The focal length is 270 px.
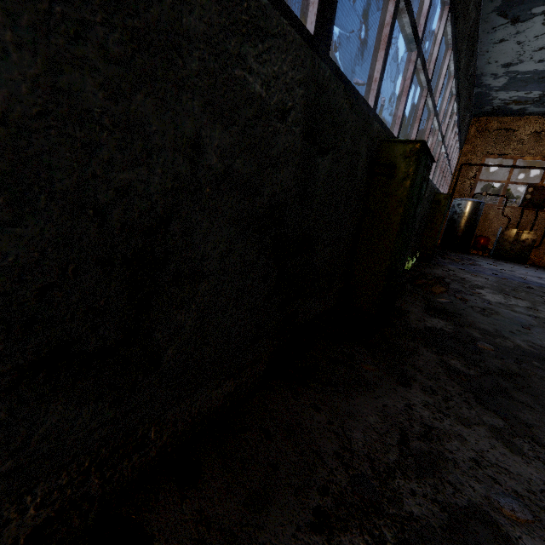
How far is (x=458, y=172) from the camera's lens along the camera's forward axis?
14.6 m

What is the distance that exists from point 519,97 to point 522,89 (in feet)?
2.76

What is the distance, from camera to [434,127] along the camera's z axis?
6.73 meters

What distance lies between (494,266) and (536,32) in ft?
25.8

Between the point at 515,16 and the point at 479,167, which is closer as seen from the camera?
the point at 515,16

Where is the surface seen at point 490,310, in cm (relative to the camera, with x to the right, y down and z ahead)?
(450, 78, 564)

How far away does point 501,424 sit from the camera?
246 centimetres

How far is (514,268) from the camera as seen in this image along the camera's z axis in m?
11.8

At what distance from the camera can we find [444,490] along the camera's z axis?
1793mm

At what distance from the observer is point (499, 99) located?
39.0 feet

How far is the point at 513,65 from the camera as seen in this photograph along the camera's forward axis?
927 centimetres

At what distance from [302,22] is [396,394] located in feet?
10.3

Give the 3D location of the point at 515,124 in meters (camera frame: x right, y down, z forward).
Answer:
(12.07, -7.34, 13.53)

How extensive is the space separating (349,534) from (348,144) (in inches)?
113

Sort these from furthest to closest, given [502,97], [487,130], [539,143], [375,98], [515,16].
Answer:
[487,130] > [539,143] > [502,97] > [515,16] > [375,98]

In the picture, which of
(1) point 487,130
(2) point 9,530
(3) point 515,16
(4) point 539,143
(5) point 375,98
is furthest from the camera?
(1) point 487,130

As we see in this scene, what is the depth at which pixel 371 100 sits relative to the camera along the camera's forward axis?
9.54 feet

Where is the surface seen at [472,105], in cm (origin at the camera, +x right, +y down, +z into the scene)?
(895, -750, 1221)

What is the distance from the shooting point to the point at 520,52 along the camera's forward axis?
8.50 meters

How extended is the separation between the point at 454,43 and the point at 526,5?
11.2 feet

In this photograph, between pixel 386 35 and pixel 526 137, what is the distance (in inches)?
634

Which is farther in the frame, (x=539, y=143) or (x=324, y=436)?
(x=539, y=143)

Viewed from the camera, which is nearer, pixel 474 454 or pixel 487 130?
pixel 474 454
